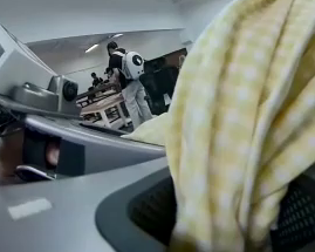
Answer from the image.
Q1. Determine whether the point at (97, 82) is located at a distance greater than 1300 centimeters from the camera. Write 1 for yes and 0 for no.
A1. 0

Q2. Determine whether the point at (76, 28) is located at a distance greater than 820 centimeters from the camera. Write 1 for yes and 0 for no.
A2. 0

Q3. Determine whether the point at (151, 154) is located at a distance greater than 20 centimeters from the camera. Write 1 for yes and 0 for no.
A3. 0

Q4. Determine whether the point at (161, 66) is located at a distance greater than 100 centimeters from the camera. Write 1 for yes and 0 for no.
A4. 1

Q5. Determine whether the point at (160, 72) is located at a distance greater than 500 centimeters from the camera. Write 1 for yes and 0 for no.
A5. 0

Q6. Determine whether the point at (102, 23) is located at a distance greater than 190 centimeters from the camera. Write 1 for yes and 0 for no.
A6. 1

